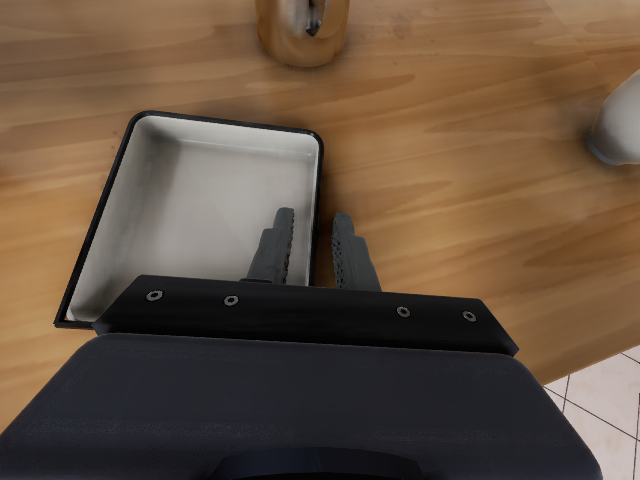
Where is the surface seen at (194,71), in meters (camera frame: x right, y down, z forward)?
(-0.111, -0.149, 0.217)

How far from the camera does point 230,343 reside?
58 millimetres

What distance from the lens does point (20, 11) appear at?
0.22m

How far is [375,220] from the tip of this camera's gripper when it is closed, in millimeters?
55

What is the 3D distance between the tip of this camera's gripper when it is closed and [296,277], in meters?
0.04

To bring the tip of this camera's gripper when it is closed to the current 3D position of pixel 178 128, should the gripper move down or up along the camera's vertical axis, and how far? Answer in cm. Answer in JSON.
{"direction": "up", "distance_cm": 7.1}

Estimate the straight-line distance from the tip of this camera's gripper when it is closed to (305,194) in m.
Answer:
0.04

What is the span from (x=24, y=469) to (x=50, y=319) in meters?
0.16

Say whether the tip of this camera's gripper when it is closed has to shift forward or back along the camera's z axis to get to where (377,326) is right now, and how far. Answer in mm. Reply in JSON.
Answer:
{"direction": "back", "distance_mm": 96}

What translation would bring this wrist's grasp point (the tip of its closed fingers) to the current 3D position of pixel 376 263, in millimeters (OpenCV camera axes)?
(46, 28, 17)

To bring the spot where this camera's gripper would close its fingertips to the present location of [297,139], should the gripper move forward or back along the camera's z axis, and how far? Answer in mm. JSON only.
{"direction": "forward", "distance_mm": 19}

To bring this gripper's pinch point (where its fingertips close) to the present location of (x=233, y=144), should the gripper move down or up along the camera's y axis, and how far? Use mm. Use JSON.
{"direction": "up", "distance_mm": 64}

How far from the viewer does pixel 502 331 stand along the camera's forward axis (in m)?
0.07

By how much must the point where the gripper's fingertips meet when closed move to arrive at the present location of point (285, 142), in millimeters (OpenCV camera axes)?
(-22, -63, 23)

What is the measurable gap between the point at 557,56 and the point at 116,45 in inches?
17.77

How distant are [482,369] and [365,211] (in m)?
0.14

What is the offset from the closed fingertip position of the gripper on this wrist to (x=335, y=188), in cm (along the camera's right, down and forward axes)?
(1.7, -3.0, 3.2)

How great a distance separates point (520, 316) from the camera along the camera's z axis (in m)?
0.18

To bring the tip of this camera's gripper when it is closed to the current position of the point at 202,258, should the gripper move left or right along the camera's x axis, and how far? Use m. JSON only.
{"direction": "left", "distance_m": 0.075}

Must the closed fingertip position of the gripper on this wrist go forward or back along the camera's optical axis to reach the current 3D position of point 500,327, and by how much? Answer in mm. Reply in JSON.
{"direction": "back", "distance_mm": 91}
